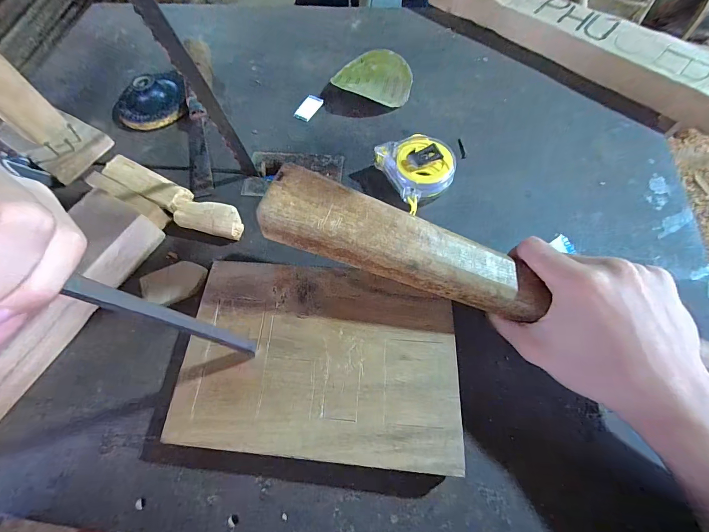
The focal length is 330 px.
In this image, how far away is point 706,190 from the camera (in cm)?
123.3

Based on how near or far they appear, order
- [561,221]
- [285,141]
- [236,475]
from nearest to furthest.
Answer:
1. [236,475]
2. [561,221]
3. [285,141]

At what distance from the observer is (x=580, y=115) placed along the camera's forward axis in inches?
14.95

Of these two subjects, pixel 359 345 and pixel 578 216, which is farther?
pixel 578 216

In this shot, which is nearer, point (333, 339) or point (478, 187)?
point (333, 339)

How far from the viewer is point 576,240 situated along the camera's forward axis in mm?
306

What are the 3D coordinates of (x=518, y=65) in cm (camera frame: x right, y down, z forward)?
(21.0, -25.7, 42.5)

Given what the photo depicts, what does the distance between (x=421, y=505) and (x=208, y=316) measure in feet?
0.697

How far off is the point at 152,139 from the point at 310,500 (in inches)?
16.30

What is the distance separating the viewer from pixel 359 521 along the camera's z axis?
229 mm

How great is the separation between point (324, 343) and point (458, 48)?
0.427 meters

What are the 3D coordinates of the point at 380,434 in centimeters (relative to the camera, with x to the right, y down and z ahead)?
(1.8, 11.5, 22.7)

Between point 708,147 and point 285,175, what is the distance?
1.765 meters

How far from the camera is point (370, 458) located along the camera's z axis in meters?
0.222

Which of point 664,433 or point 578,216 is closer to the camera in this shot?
point 664,433

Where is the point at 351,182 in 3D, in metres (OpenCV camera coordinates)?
(-0.003, -0.089, 0.352)

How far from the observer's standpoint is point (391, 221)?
23.3 centimetres

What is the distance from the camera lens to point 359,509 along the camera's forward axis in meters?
0.232

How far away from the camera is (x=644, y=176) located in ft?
1.105

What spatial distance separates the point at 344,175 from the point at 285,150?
0.266ft

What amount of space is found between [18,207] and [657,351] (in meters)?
0.305

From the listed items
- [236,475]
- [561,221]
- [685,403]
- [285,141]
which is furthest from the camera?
[285,141]

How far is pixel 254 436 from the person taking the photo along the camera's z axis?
0.232m
